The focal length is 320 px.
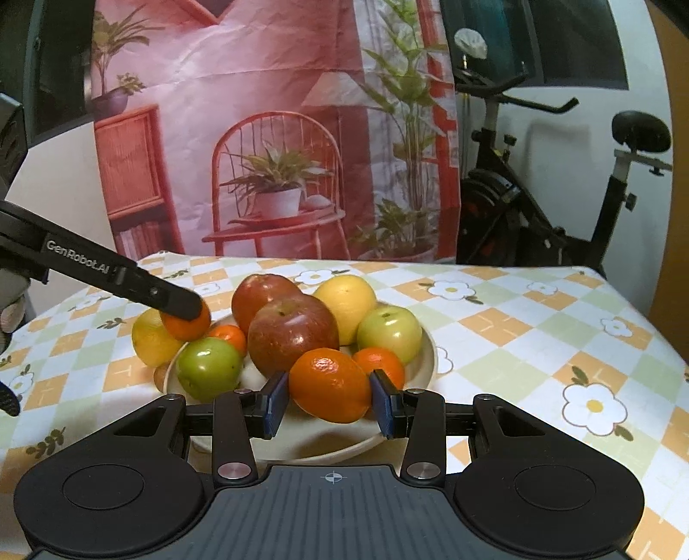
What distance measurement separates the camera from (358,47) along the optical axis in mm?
805

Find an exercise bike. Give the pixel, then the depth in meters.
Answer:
(495, 208), 1.065 meters

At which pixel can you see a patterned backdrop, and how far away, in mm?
(267, 129), 831 mm

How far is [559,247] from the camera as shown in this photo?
749mm

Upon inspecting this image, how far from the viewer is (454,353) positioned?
243 millimetres

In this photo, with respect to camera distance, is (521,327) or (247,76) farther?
(247,76)

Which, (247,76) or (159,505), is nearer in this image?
(159,505)

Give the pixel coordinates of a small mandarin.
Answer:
[381, 362]

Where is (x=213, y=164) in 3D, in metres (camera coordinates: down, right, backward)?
(-0.389, -0.332, -0.814)

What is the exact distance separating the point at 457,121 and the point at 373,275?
0.986m

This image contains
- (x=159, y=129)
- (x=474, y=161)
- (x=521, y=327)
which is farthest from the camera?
(x=474, y=161)

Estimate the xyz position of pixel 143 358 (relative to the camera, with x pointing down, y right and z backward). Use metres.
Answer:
(0.047, -0.153, -0.229)

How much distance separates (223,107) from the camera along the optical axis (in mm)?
755

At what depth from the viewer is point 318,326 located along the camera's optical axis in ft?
0.626

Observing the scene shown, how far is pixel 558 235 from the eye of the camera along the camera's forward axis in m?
0.739

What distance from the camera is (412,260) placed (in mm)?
1185

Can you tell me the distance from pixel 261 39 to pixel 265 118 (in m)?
0.268

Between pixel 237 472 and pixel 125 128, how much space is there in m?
0.970

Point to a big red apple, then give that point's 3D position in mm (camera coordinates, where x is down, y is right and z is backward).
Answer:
(293, 335), at (20, -22, -185)

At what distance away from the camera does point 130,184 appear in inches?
28.95

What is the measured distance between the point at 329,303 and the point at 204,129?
2.599 ft
